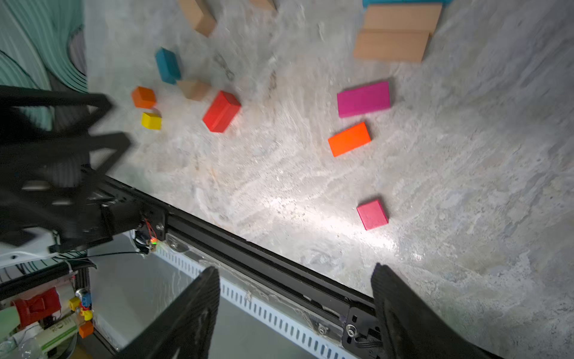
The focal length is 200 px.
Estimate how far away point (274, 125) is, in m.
0.31
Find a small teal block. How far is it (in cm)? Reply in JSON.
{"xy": [166, 60], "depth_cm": 36.8}
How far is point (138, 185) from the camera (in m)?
0.48
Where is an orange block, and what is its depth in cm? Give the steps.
Position in the image: (351, 138)
Opposite edges: (330, 147), (367, 131)
Size in pixels = sqrt((367 - 330)^2 + (147 - 131)^2) = 40 px
Real size: about 5.0 cm
Distance from the camera = focal length * real size / size in pixels = 200 * 5.0 / 40 = 25.0 cm
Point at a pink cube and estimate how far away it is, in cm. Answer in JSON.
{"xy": [373, 217], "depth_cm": 25.9}
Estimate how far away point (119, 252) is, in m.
0.56
